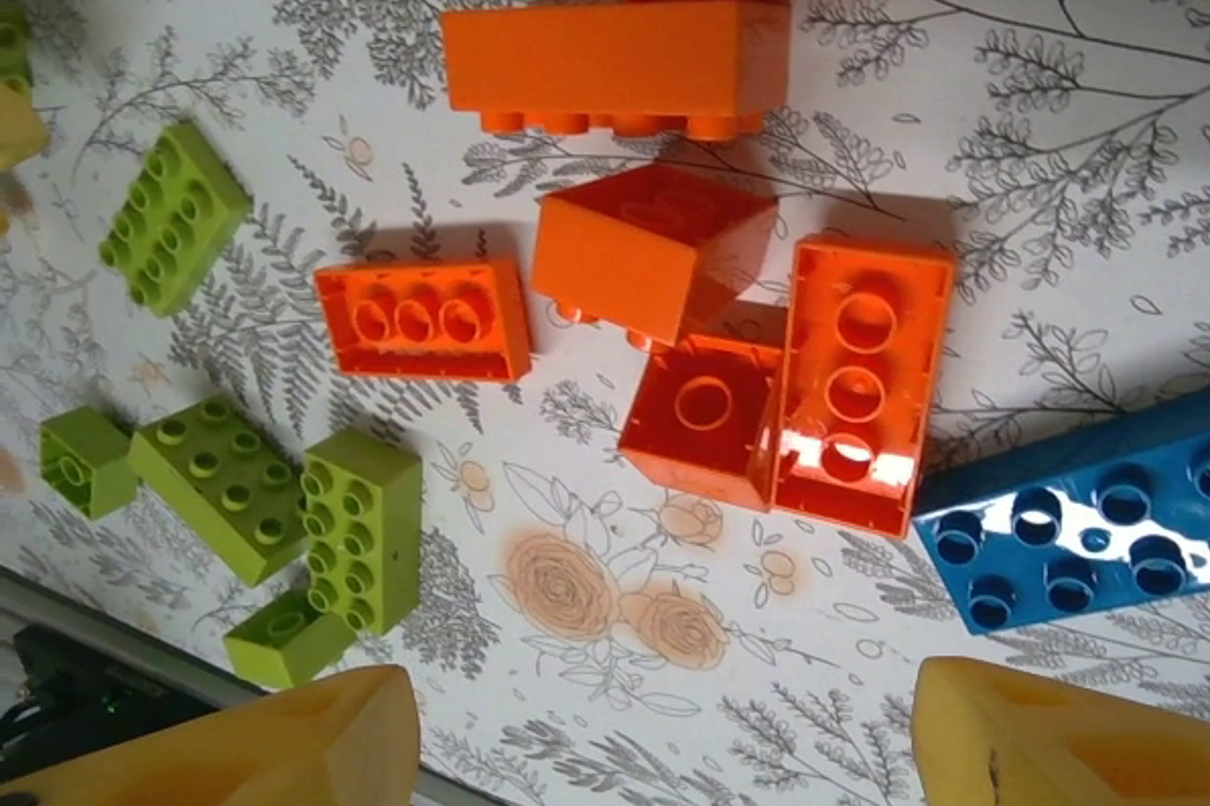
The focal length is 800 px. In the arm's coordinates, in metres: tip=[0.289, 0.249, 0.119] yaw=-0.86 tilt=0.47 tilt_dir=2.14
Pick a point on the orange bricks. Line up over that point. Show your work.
Orange bricks: pixel (853, 386)
Where the gripper would land: (852, 415)
Gap right in the picture ≈ -0.001 m
Gap up in the picture ≈ 0.005 m
Picture right, in the arm's axes = (cos(yaw), sin(yaw)) = (cos(-0.86), sin(-0.86)) = (0.652, -0.758)
Picture up, in the arm's axes = (-sin(yaw), cos(yaw)) = (0.758, 0.652)
Move = gap right × picture right + gap up × picture up = -0.001 × (0.652, -0.758) + 0.005 × (0.758, 0.652) = (0.003, 0.004) m
Goal = tip + move = (0.289, 0.249) + (0.003, 0.004) = (0.292, 0.253) m
Distance to move = √(0.003² + 0.004²) = 0.005 m
Lined up before moving (within 0.02 m)? 0.005 < 0.02, so yes
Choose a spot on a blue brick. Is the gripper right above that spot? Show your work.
Blue brick: pixel (1107, 528)
Where the gripper would land: (852, 415)
Gap right in the picture ≈ 0.051 m
Gap up in the picture ≈ -0.012 m
Picture right, in the arm's axes = (cos(yaw), sin(yaw)) = (cos(-0.86), sin(-0.86)) = (0.652, -0.758)
Picture up, in the arm's axes = (-sin(yaw), cos(yaw)) = (0.758, 0.652)
Move = gap right × picture right + gap up × picture up = 0.051 × (0.652, -0.758) + (-0.012) × (0.758, 0.652) = (0.024, -0.046) m
Goal = tip + move = (0.289, 0.249) + (0.024, -0.046) = (0.313, 0.203) m
Distance to move = √(0.024² + (-0.046)²) = 0.052 m
Lined up (within 0.02 m)? 0.052 ≥ 0.02, so no
